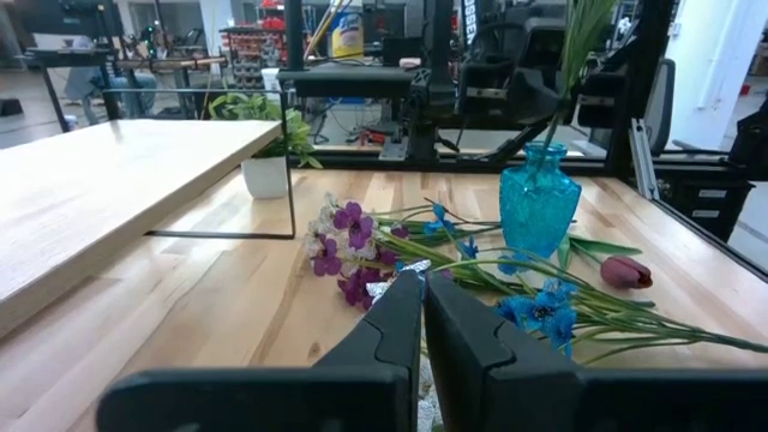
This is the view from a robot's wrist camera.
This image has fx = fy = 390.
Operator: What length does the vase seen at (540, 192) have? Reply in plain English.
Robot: Based on the photo, the length of the vase seen at (540, 192) is estimated at 12.3 centimetres.
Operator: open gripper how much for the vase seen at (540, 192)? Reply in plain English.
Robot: The span of the vase seen at (540, 192) from edge to edge is 8.3 centimetres.
